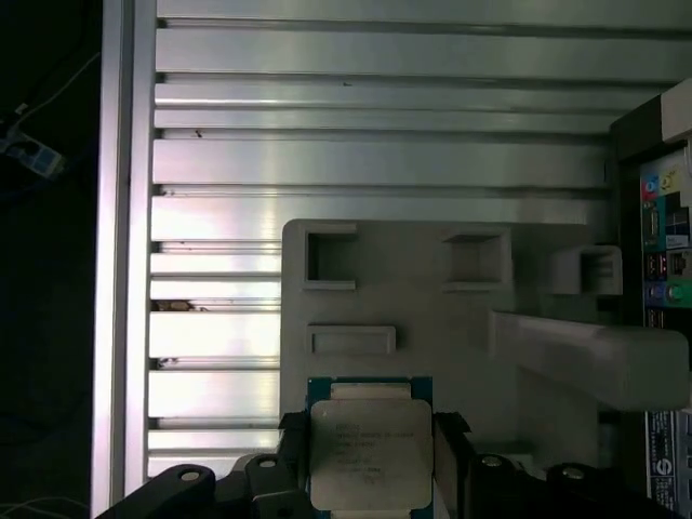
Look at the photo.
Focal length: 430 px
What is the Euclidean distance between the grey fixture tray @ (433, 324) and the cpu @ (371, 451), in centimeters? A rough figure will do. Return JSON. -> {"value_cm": 16}
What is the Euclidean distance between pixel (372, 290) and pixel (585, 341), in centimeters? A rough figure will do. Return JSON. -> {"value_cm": 14}
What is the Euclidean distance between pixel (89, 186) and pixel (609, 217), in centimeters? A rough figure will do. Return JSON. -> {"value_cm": 119}
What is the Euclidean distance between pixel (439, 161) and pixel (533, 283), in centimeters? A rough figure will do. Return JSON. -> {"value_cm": 11}
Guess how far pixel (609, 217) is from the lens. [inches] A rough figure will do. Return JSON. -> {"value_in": 12}
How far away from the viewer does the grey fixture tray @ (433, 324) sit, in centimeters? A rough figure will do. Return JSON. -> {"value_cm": 29}
